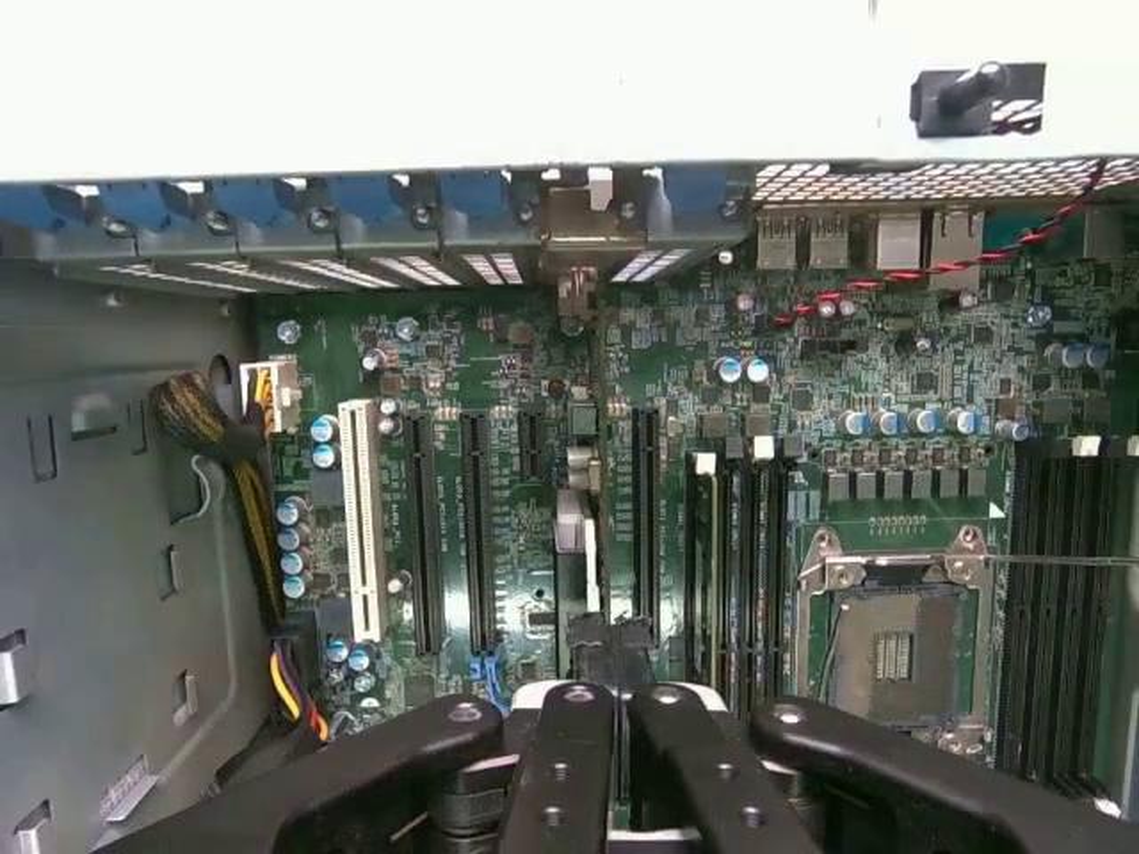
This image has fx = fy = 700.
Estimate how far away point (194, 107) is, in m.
0.10
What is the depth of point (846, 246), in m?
0.23
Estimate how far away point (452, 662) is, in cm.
26.5
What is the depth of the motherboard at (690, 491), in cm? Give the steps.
Physical span ≈ 27.9 cm
Opposite edges: (277, 489), (1023, 493)
Apparent span = √((1023 - 277)² + (493 - 489)²) = 746 px
Distance = focal length × physical span / apparent span = 700 × 27.9 / 746 = 26.2 cm
